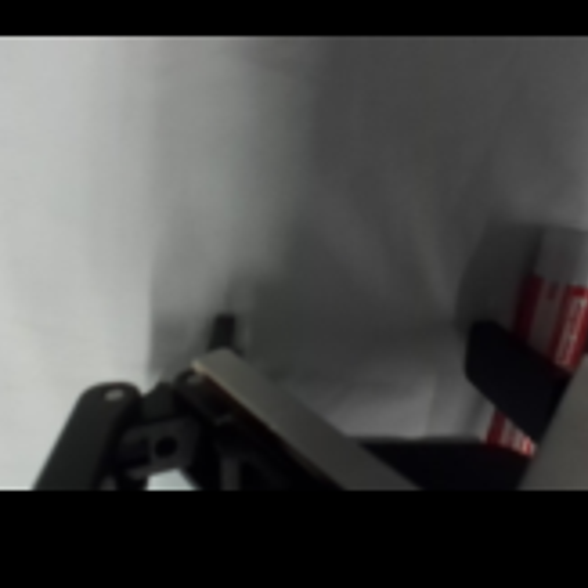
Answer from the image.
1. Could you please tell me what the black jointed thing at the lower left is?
Part of a gripper
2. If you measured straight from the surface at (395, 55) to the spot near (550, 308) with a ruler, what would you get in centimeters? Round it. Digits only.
10
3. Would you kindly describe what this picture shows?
A blurry close-up shows black and grey gripper parts over a pale, shadowed surface, with a red and white printed item partly visible at the right edge.
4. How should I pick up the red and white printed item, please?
Grip it gently by its sides
